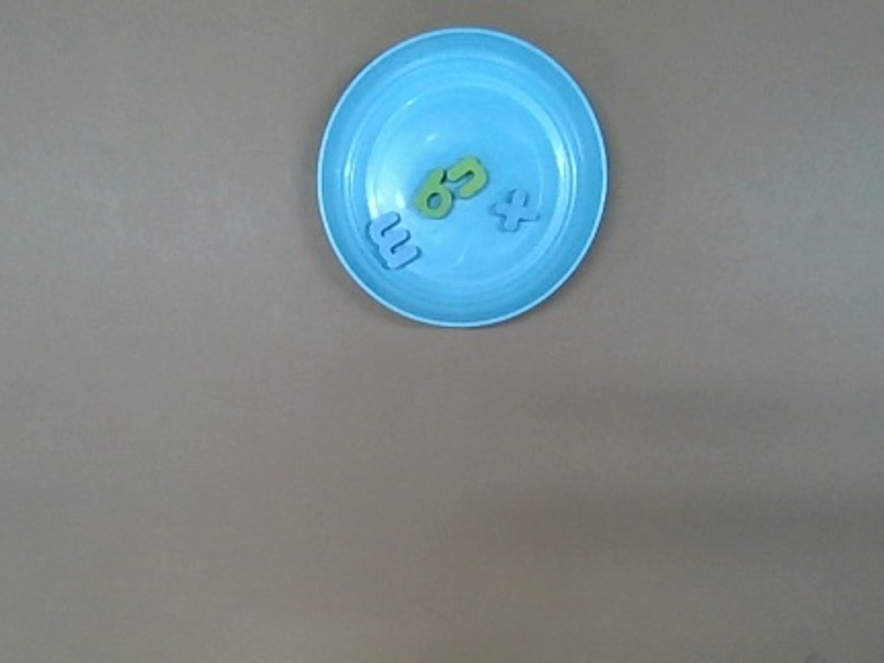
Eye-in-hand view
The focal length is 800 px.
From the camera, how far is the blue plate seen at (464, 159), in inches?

22.1

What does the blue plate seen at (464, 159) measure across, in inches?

7.8

